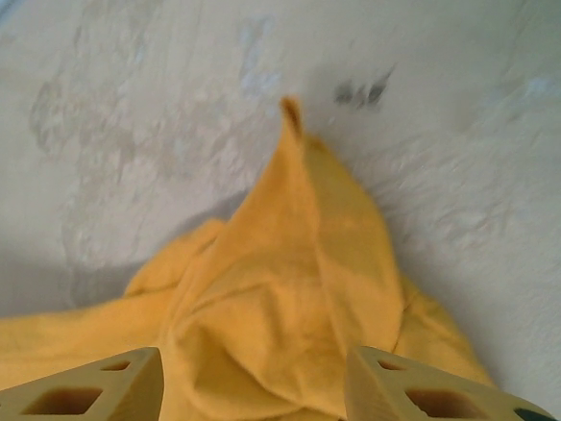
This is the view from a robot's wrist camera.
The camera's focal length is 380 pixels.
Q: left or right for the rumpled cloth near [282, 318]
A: right
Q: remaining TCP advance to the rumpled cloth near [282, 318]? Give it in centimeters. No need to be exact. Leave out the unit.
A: 9
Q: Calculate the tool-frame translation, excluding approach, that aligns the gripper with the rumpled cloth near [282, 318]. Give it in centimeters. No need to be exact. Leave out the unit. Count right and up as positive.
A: [1, -6]
